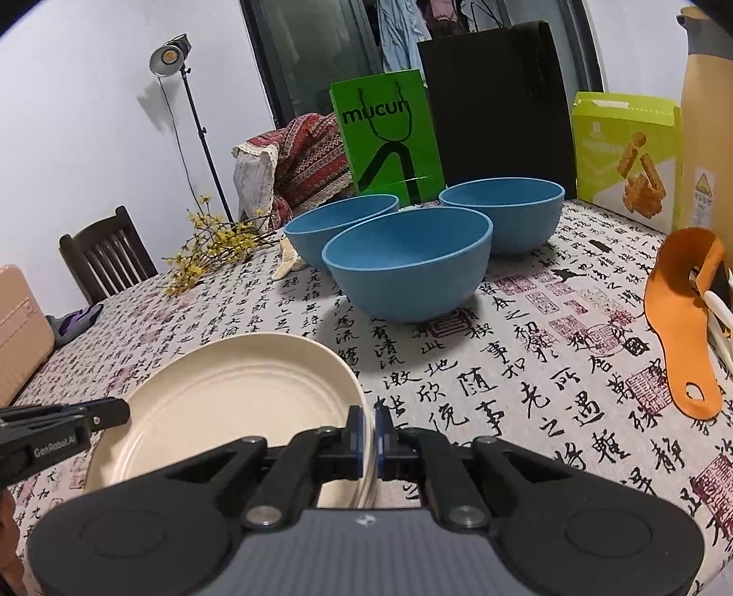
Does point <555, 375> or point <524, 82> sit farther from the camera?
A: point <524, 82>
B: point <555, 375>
A
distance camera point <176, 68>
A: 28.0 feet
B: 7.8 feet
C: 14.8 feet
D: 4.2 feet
D
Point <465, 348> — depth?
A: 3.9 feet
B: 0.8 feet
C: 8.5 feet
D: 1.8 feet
B
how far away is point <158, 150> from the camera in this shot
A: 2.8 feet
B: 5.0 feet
B
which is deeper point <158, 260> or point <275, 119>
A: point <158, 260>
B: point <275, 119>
B
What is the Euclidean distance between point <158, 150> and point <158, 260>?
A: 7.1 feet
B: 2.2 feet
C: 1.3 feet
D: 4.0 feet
B
